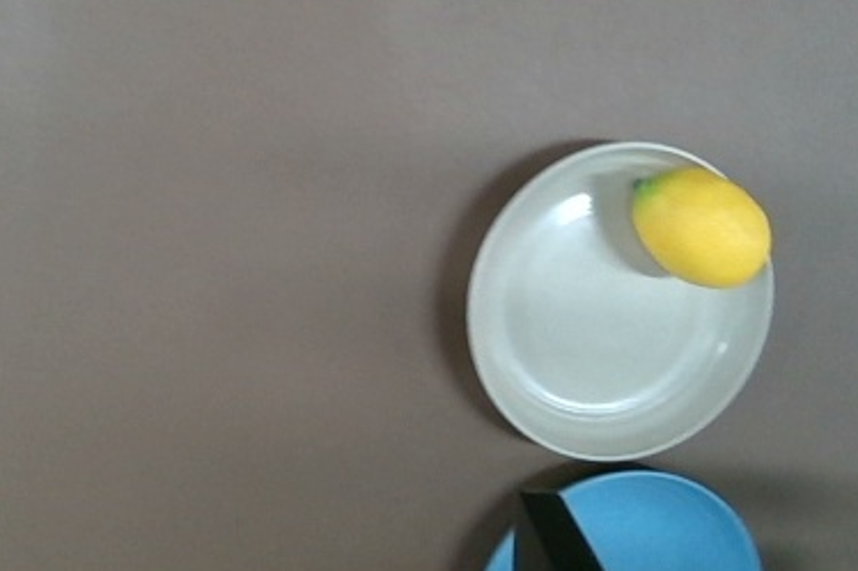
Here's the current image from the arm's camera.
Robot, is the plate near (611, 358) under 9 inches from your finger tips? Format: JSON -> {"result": false}
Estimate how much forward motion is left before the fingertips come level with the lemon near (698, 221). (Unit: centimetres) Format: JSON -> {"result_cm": 33.7}
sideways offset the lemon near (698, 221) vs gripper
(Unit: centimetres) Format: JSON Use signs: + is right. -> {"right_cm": 22.8}
